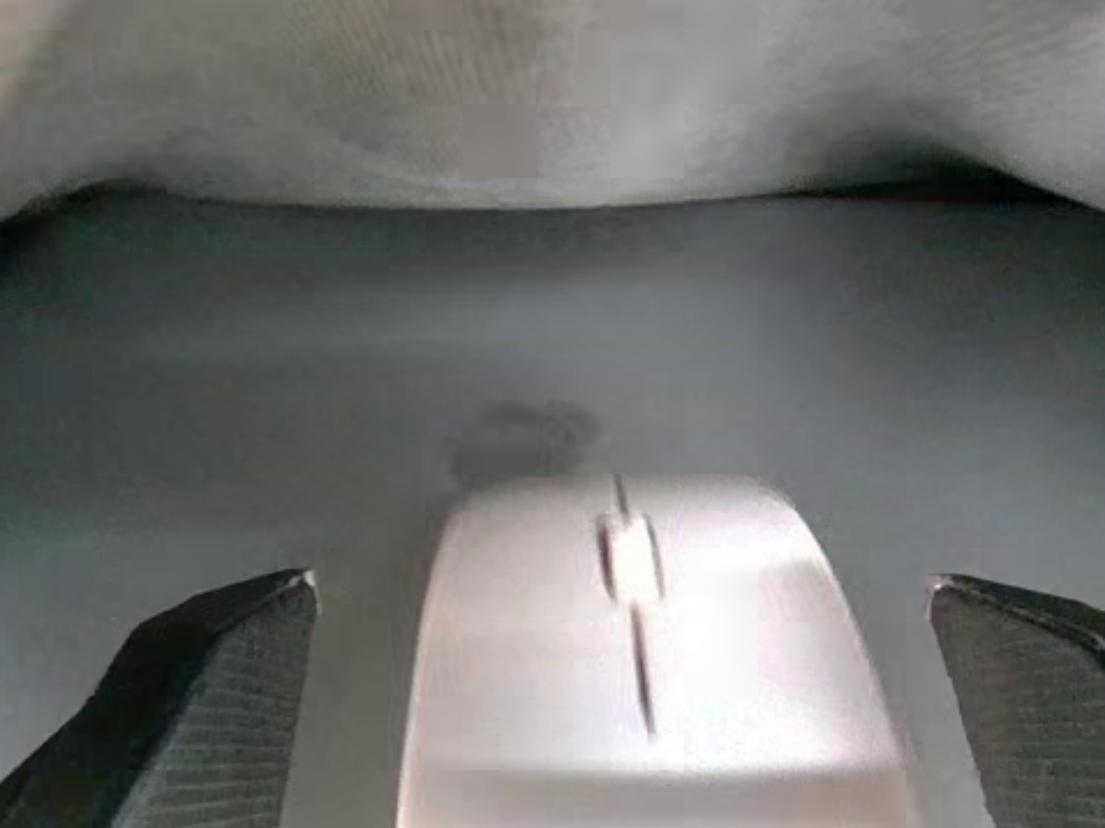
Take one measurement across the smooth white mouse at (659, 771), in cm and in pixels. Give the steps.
Actual size ≈ 5.2 cm
Opposite edges: (403, 771), (909, 771)
Size in pixels = 909 - 403 = 506 px
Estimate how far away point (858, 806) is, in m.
0.089
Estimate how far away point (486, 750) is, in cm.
9.6
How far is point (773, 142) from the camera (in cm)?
18.0
